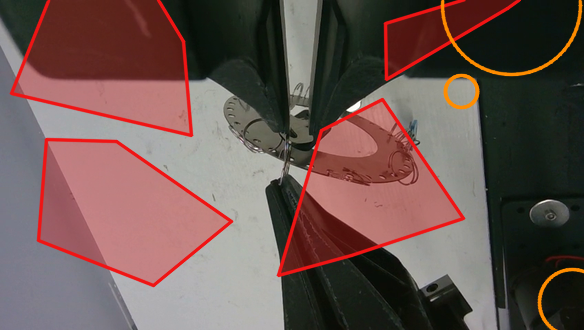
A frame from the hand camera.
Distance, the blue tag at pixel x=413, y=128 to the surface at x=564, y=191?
Around 0.144 metres.
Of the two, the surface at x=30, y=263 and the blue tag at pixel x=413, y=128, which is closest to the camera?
The blue tag at pixel x=413, y=128 is closest.
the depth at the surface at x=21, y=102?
Roughly 0.563 metres.
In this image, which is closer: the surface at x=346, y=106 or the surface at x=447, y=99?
The surface at x=346, y=106 is nearer the lens.
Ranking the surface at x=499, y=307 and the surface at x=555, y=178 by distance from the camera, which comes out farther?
I think the surface at x=499, y=307.
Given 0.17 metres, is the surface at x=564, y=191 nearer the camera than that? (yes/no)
No
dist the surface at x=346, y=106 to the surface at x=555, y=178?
Estimated: 0.278 metres.
